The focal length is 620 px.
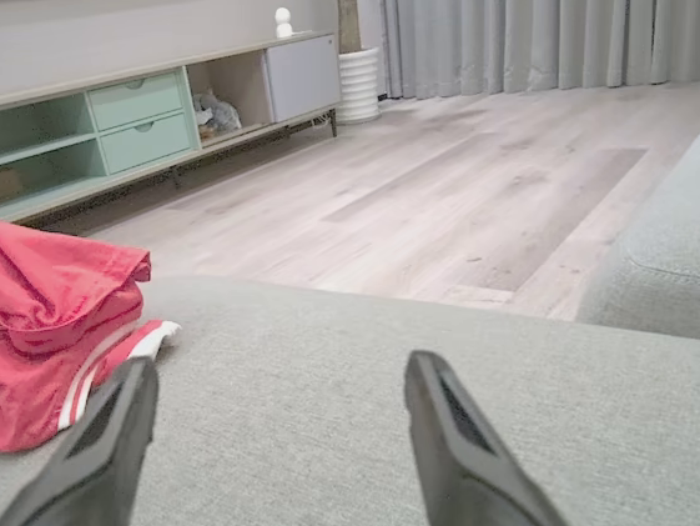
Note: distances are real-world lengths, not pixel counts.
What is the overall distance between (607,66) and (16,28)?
112.03 inches

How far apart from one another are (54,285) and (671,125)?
8.471 ft

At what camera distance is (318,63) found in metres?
2.981

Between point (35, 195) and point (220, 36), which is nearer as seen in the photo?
point (35, 195)

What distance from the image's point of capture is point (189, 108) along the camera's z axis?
237.2 cm

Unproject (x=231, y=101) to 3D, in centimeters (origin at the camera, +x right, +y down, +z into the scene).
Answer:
(-55.0, -73.7, 286.3)

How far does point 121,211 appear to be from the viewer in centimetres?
237.3

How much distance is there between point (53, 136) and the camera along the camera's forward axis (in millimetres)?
2181

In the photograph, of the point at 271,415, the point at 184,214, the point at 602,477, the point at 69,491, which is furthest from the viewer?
the point at 184,214

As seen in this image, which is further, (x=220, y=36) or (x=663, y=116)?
(x=220, y=36)

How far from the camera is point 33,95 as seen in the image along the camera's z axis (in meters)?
1.914

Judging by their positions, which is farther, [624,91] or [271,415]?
[624,91]

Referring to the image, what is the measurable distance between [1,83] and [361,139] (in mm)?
1579

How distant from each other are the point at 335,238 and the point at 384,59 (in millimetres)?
2662

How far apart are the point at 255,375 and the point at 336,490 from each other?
119mm

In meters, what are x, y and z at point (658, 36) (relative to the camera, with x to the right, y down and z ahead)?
(1.496, -1.097, 3.306)

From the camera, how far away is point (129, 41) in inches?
99.58

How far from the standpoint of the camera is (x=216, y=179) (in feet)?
8.714

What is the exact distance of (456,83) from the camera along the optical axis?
3926 millimetres

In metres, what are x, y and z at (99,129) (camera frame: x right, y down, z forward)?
(-0.865, -0.462, 2.079)

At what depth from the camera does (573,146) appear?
237.4 cm

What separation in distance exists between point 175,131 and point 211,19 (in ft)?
2.710

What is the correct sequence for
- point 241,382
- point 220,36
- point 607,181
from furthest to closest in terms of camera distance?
1. point 220,36
2. point 607,181
3. point 241,382
